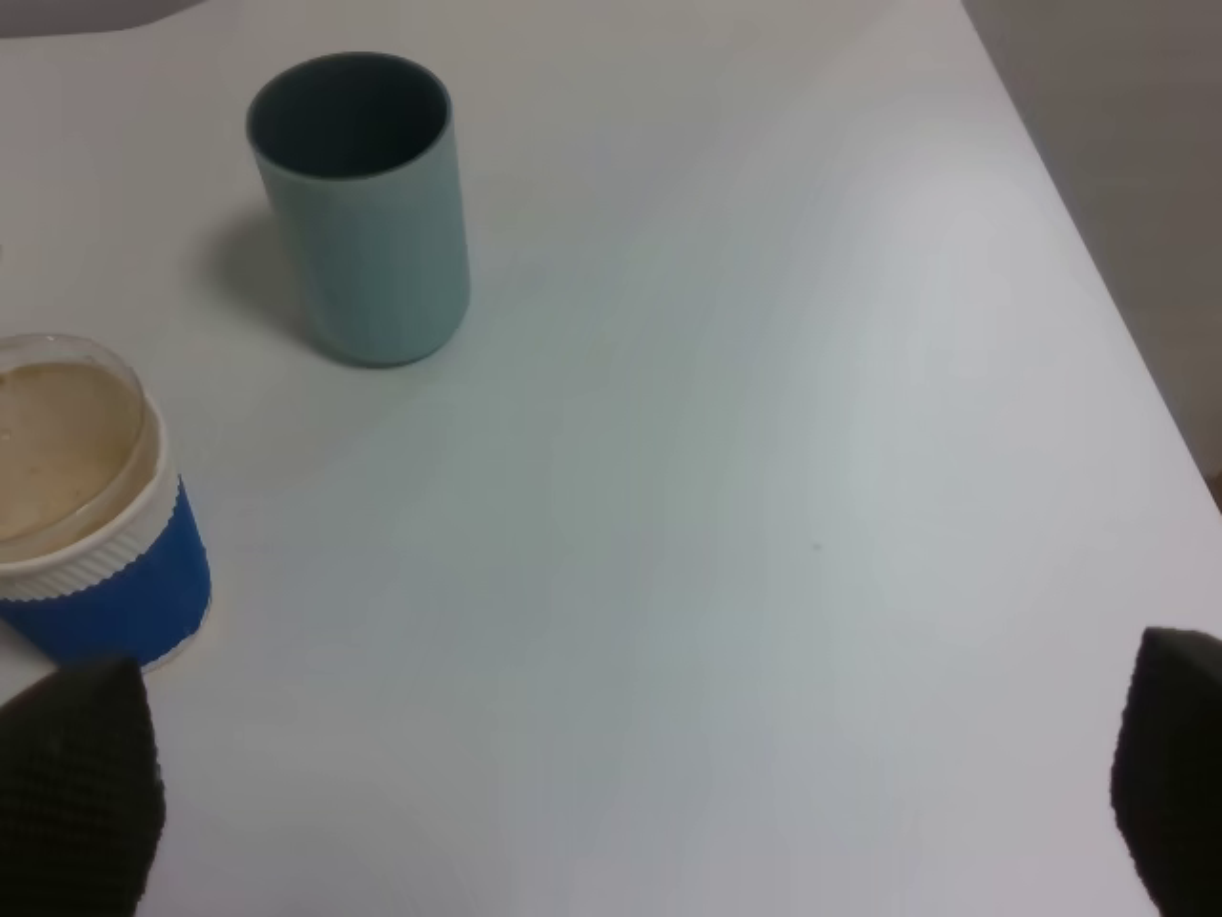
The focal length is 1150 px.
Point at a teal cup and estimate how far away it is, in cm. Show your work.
Position in the image: (363, 205)
Edge pixels: (329, 56), (425, 356)
Size in pixels = √((425 − 329)² + (356 − 56)²) = 315 px
Physical size ≈ 11.3 cm
Distance = focal length × physical size / size in pixels = 1150 × 11.3 / 315 = 41.3 cm
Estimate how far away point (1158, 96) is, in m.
0.744
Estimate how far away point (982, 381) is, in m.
0.450
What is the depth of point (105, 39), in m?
0.591
